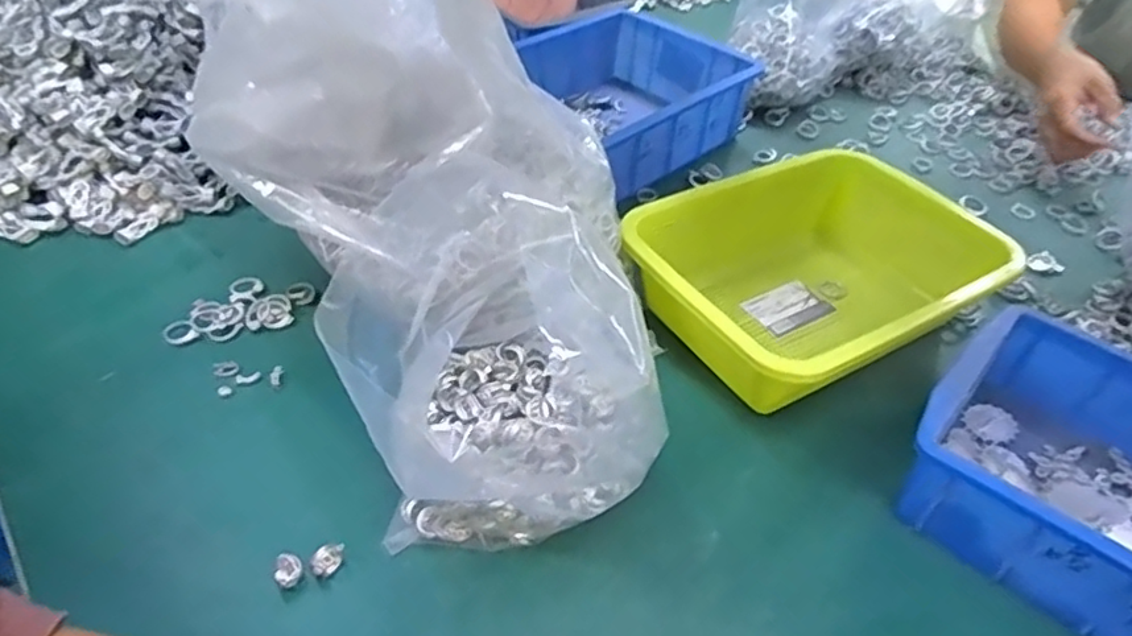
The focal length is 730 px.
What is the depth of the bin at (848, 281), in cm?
56.2
